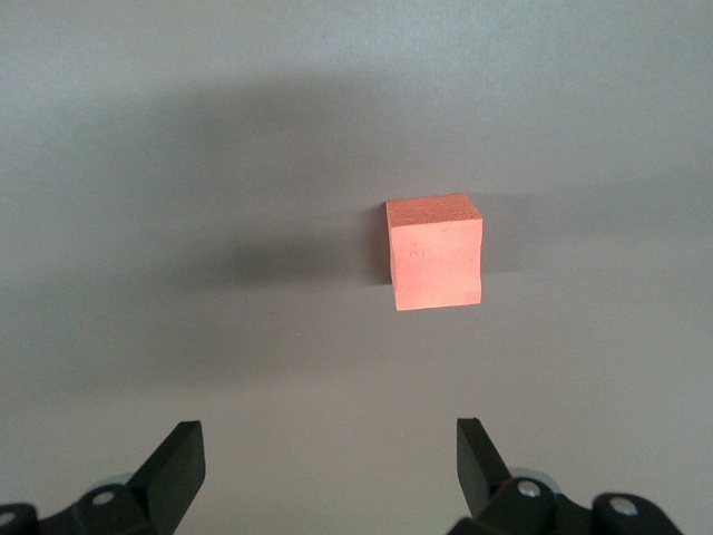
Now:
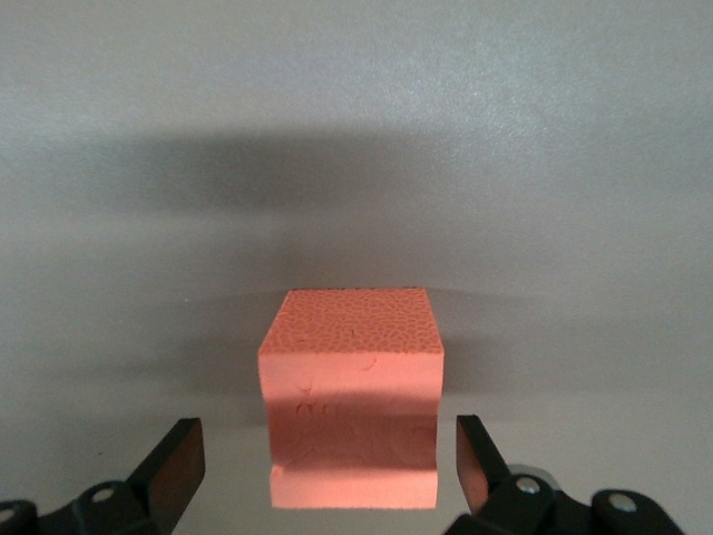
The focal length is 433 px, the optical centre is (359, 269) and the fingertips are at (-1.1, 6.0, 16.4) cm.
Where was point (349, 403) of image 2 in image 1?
[436, 250]
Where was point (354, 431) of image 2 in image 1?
[438, 265]
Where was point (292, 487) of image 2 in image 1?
[407, 298]
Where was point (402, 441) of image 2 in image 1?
[463, 269]
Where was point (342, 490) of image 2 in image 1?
[433, 298]
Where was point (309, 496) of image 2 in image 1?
[415, 302]
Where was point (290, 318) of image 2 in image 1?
[396, 213]
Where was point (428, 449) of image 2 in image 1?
[476, 271]
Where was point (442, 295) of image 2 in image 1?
[478, 196]
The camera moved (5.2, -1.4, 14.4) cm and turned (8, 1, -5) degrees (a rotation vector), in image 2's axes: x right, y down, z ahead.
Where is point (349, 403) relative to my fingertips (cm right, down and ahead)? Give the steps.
Match in image 1: (436, 250)
Lens distortion: small
With the camera's turn undone = (436, 250) rotated by (-8, -1, 5) degrees = (427, 317)
Disparity in y = 317 - 403 = -86 px
Pixels from centre = 317 - 269 = 48 px
Depth = (focal length * move down - pixels from centre * move ahead) / disparity = (433 * (-1.4) - 48 * 14.4) / (-86) = (-606.2 - 691.2) / (-86) = -1297.4 / (-86) = 15.1 cm
Right of the camera = (x - centre x) * depth / focal length = (349 - 359) * 15.1 / 433 = -0.3 cm
Down from the camera = (y - centre y) * depth / focal length = (403 - 269) * 15.1 / 433 = 4.7 cm
From the fingertips = (right, down, depth) - fingertips = (-0.3, 4.7, 15.1) - (-1.1, 6.0, 16.4) = (0.8, -1.3, -1.3) cm
Between the fingers? maybe
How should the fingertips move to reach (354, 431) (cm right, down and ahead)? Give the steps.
Match in image 1: (438, 265)
Lens distortion: small
With the camera's turn undone = (438, 265) rotated by (-8, -1, 5) degrees = (428, 332)
Disparity in y = 332 - 431 = -99 px
Pixels from centre = 332 - 269 = 63 px
Depth = (focal length * move down - pixels from centre * move ahead) / disparity = (433 * (-1.4) - 63 * 14.4) / (-99) = (-606.2 - 907.2) / (-99) = -1513.4 / (-99) = 15.3 cm
Right of the camera = (x - centre x) * depth / focal length = (354 - 359) * 15.3 / 433 = -0.2 cm
Down from the camera = (y - centre y) * depth / focal length = (431 - 269) * 15.3 / 433 = 5.7 cm
From the fingertips = (right, down, depth) - fingertips = (-0.2, 5.7, 15.3) - (-1.1, 6.0, 16.4) = (0.9, -0.3, -1.1) cm
Between the fingers? yes
